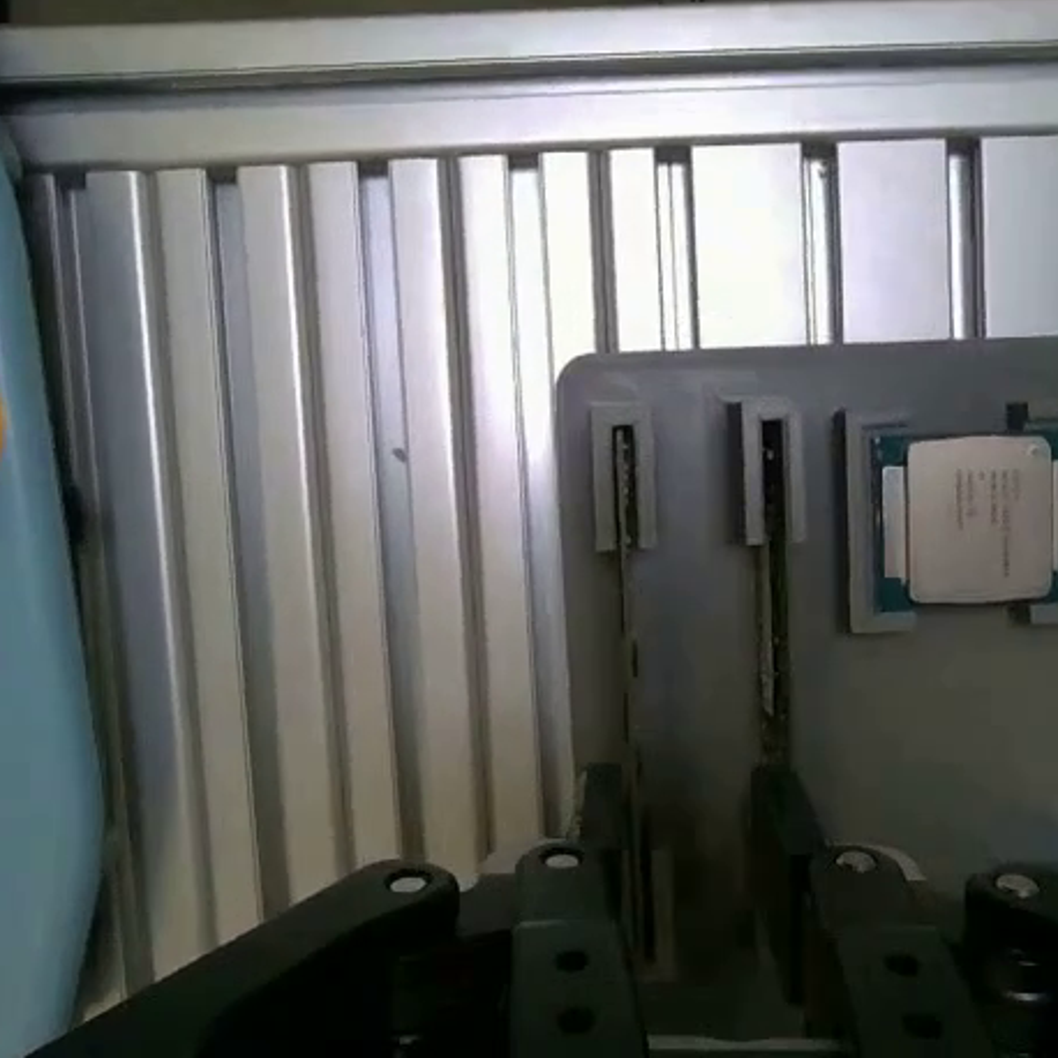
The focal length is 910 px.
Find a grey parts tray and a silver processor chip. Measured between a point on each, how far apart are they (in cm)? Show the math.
Grey parts tray: at (973, 740), depth ~ 24.8 cm
Silver processor chip: at (982, 539), depth ~ 23.1 cm
Difference in the image plane ~ 5.6 cm
Depth difference = 24.8 - 23.1 = 1.7 cm
Straight-line distance = sqrt(difference in the image plane**2 + depth difference**2) = sqrt(5.6**2 + 1.7**2) = 5.9 cm
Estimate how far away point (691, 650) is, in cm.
24.4
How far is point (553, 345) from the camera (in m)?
0.245
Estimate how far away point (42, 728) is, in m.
0.213
